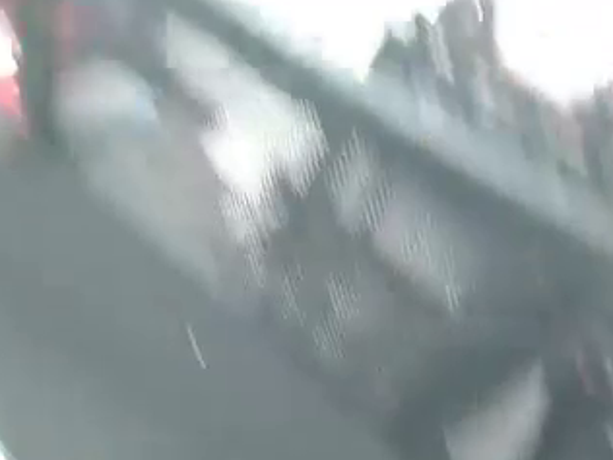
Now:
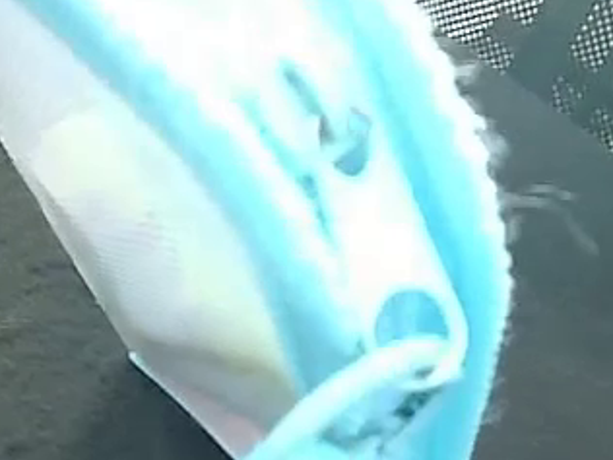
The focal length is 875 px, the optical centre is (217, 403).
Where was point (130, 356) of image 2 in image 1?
out of view
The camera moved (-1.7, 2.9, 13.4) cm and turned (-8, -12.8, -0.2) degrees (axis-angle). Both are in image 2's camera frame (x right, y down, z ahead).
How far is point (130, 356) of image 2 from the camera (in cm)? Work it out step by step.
Match in image 1: out of view, so can't triangulate
Depth by eye: about 27.3 cm
